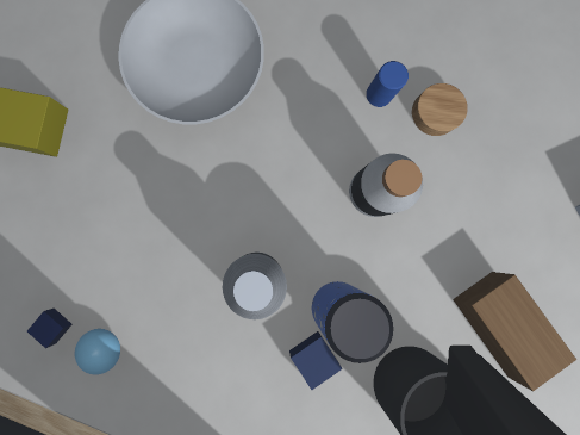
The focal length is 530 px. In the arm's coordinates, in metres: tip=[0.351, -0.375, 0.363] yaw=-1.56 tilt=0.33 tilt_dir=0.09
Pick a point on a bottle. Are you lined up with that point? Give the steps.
Bottle: pixel (255, 286)
Spot straight below the gripper: (250, 280)
Error right in the image ≈ 0.004 m
Error up in the image ≈ -0.005 m
Image right, in the arm's axes = (cos(yaw), sin(yaw)) = (cos(-1.56), sin(-1.56)) = (0.011, -1.000)
Image up, in the arm's axes = (-sin(yaw), cos(yaw)) = (1.000, 0.011)
Move = error right * image right + error up * image up = 0.004 * (0.011, -1.000) + (-0.005) * (1.000, 0.011) = (-0.005, -0.004) m
Target = tip + move = (0.351, -0.375) + (-0.005, -0.004) = (0.346, -0.379) m
Length of the move = sqrt((-0.005)^2 + (-0.004)^2) = 0.006 m
Lined up (within 0.02 m)? 0.006 < 0.02, so yes
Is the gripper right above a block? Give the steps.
Block: pixel (315, 360)
Spot straight below the gripper: (250, 280)
Error right in the image ≈ 0.057 m
Error up in the image ≈ -0.082 m
Image right, in the arm's axes = (cos(yaw), sin(yaw)) = (cos(-1.56), sin(-1.56)) = (0.011, -1.000)
Image up, in the arm's axes = (-sin(yaw), cos(yaw)) = (1.000, 0.011)
Move = error right * image right + error up * image up = 0.057 * (0.011, -1.000) + (-0.082) * (1.000, 0.011) = (-0.081, -0.058) m
Target = tip + move = (0.351, -0.375) + (-0.081, -0.058) = (0.270, -0.433) m
Length of the move = sqrt((-0.081)^2 + (-0.058)^2) = 0.100 m
Lined up (within 0.02 m)? 0.100 >= 0.02, so no
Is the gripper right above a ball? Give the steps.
Ball: pixel (97, 352)
Spot straight below the gripper: (250, 280)
Error right in the image ≈ -0.147 m
Error up in the image ≈ -0.071 m
Image right, in the arm's axes = (cos(yaw), sin(yaw)) = (cos(-1.56), sin(-1.56)) = (0.011, -1.000)
Image up, in the arm's axes = (-sin(yaw), cos(yaw)) = (1.000, 0.011)
Move = error right * image right + error up * image up = -0.147 * (0.011, -1.000) + (-0.071) * (1.000, 0.011) = (-0.073, 0.146) m
Target = tip + move = (0.351, -0.375) + (-0.073, 0.146) = (0.278, -0.229) m
Length of the move = sqrt((-0.073)^2 + 0.146^2) = 0.163 m
Lined up (within 0.02 m)? 0.163 >= 0.02, so no
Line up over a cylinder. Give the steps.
Cylinder: pixel (387, 84)
Spot straight below the gripper: (250, 280)
Error right in the image ≈ 0.128 m
Error up in the image ≈ 0.175 m
Image right, in the arm's axes = (cos(yaw), sin(yaw)) = (cos(-1.56), sin(-1.56)) = (0.011, -1.000)
Image up, in the arm's axes = (-sin(yaw), cos(yaw)) = (1.000, 0.011)
Move = error right * image right + error up * image up = 0.128 * (0.011, -1.000) + 0.175 * (1.000, 0.011) = (0.176, -0.126) m
Target = tip + move = (0.351, -0.375) + (0.176, -0.126) = (0.527, -0.501) m
Length of the move = sqrt(0.176^2 + (-0.126)^2) = 0.216 m
Lined up before the move (within 0.02 m)? 0.216 >= 0.02, so no
